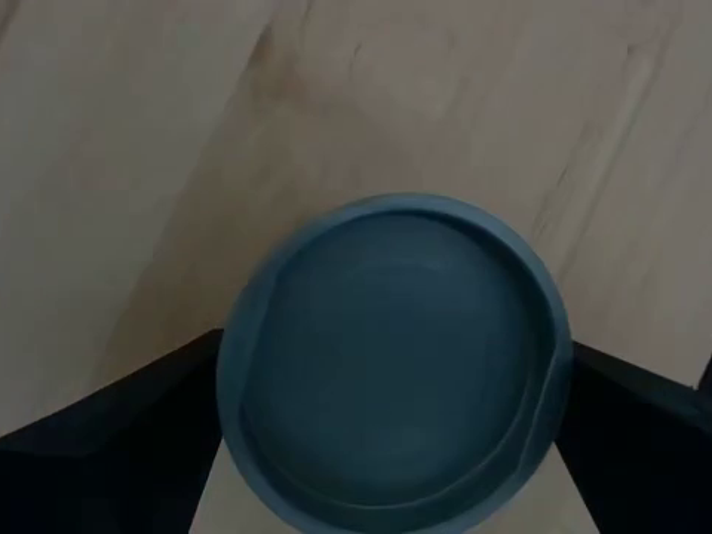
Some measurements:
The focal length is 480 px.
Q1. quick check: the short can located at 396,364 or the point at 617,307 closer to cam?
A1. The short can located at 396,364.

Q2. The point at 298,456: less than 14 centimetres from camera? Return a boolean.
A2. True

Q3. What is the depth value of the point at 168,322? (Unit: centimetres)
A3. ~10.8 centimetres.

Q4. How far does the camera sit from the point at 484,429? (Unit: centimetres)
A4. ~9.9 centimetres.

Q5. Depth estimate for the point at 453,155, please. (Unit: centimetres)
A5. ~12.0 centimetres.

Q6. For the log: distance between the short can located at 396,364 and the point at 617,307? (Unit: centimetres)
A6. ~7.4 centimetres.

